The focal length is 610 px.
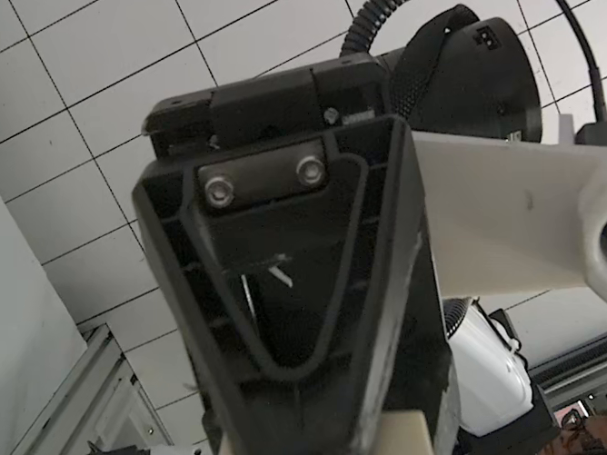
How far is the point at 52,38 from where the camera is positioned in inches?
26.58

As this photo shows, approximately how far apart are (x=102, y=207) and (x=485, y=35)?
582 millimetres

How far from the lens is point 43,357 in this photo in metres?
0.672

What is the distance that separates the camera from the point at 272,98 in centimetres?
15.9

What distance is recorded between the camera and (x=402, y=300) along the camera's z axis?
117mm

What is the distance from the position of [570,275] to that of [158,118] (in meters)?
0.121

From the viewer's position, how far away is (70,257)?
75.4 cm

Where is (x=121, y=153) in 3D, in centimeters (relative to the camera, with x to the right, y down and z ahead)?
(-20.7, -8.3, 71.3)

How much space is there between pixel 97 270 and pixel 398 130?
67.0cm

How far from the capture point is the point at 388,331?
111 millimetres

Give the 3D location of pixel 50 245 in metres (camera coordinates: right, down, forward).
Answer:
(-0.296, 0.015, 0.750)

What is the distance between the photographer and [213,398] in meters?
0.103

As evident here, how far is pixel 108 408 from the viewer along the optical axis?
0.731 m

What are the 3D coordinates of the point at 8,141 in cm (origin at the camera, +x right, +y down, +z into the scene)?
(-33.4, -9.6, 71.3)

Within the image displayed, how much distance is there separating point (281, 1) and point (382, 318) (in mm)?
599

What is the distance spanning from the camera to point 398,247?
4.81 inches
